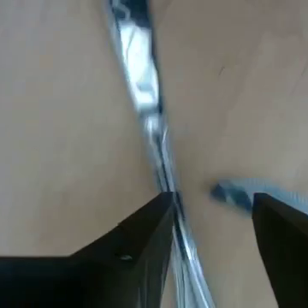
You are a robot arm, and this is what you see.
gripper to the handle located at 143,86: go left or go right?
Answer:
I'm going with left.
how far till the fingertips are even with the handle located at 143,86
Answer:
About 0.036 metres along the axis.
